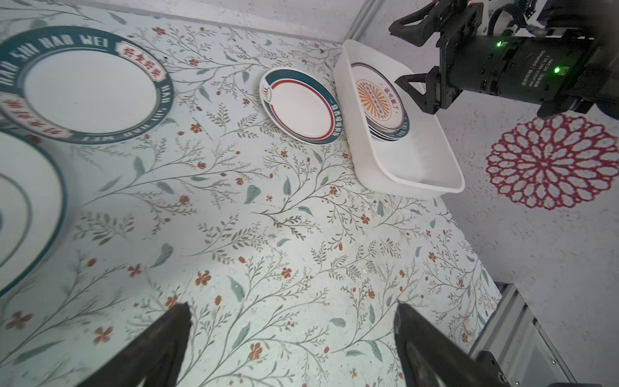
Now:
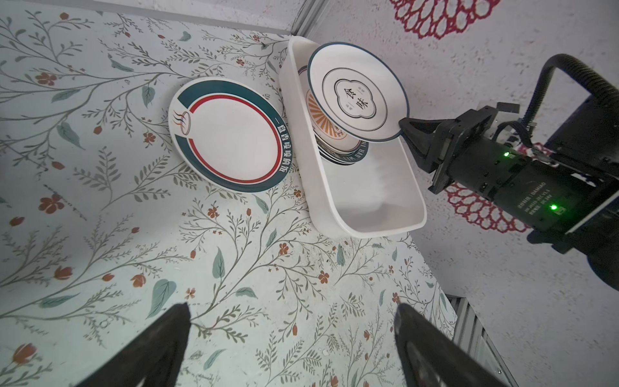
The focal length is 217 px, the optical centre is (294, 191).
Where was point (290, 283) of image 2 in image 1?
[338, 215]
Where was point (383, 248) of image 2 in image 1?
[421, 214]
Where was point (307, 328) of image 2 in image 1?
[350, 248]
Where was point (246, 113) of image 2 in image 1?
[308, 94]
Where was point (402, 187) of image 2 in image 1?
[440, 164]
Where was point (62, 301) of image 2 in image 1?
[201, 180]
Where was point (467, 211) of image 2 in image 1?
[511, 190]
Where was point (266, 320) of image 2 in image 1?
[319, 233]
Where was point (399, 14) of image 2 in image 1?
hidden
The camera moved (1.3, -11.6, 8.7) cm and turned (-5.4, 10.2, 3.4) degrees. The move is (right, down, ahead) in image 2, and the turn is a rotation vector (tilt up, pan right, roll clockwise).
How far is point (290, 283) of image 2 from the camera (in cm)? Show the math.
Same point in image 1: (338, 215)
Lens distortion: small
Without the rotation = (338, 215) rotated by (5.4, -10.2, -3.4) degrees = (299, 193)
Parallax in y = 193 - 283 = -90 px
Pixels from centre = 193 - 191 = 2 px
Depth = (focal length * move down - pixels from centre * move ahead) / parallax = (217 * (-11.6) - 2 * 8.7) / (-90) = (-2517.2 - 17.4) / (-90) = -2534.6 / (-90) = 28.2 cm
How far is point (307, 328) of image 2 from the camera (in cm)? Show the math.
Same point in image 1: (350, 248)
Lens distortion: small, but non-square pixels can throw off triangulation
Depth ≈ 28.4 cm
